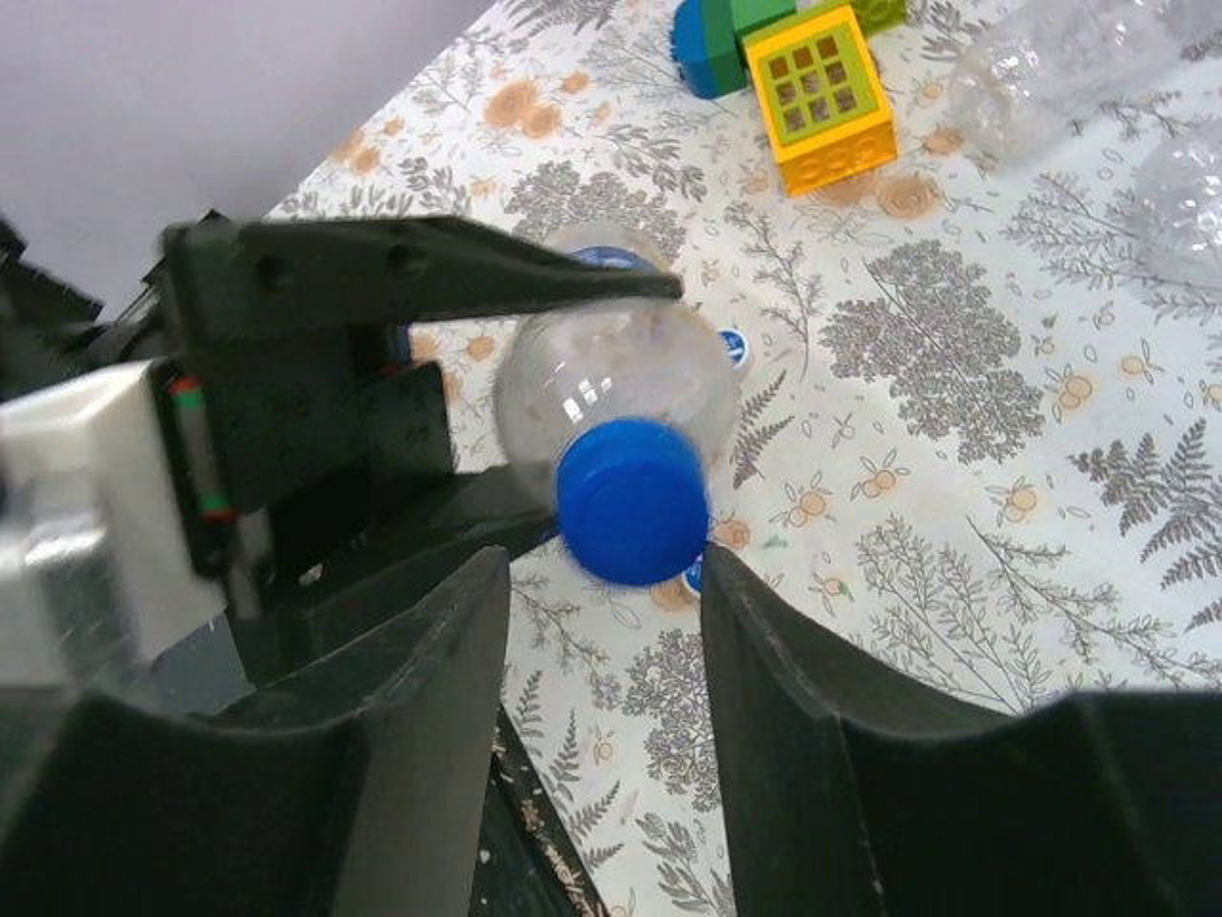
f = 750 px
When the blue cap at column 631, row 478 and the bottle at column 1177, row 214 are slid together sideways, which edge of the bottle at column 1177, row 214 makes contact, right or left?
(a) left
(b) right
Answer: (a) left
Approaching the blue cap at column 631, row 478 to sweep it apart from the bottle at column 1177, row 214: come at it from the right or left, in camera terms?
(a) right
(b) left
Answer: (a) right
